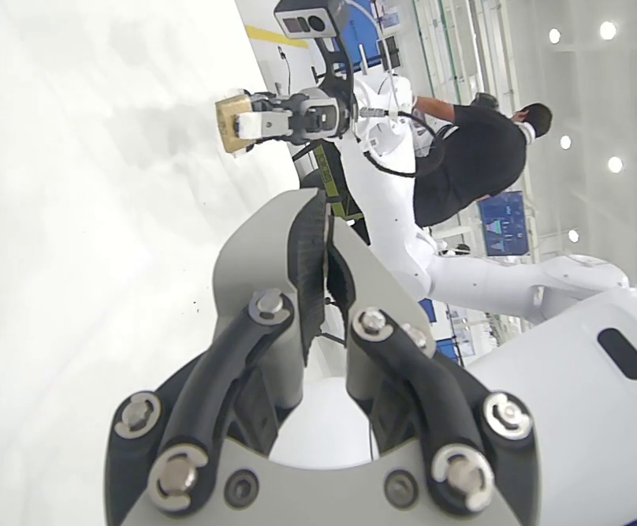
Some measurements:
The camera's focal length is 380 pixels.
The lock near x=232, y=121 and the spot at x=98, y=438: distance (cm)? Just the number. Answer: 26.1
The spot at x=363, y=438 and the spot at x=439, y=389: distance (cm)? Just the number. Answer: 38.0
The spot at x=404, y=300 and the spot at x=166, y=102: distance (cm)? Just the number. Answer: 42.2
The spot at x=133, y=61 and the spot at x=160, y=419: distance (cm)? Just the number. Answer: 41.3
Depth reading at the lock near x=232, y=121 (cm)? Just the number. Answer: 32.5
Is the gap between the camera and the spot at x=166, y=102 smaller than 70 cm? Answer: yep
